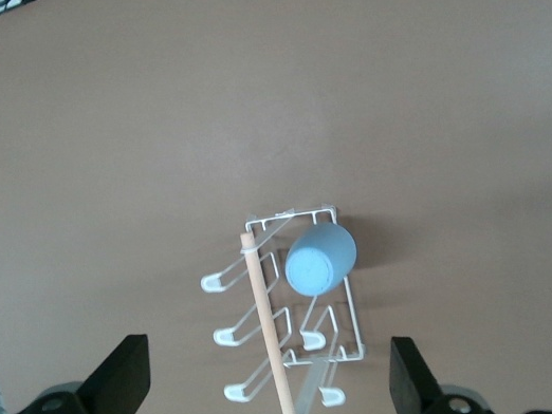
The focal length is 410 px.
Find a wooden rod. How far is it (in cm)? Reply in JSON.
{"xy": [268, 340], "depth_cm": 44.1}
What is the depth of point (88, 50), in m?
0.631
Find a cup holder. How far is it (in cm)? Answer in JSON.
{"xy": [351, 312], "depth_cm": 59.8}
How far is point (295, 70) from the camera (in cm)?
55.8
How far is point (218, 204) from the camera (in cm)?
62.2
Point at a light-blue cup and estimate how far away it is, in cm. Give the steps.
Location: (322, 258)
Edges: (298, 238), (341, 280)
Span in pixels = √((341 - 298)² + (280 - 238)²) = 60 px
Real span ≈ 6.5 cm
Depth = focal length · real span / span in pixels = 410 · 6.5 / 60 = 44.4 cm
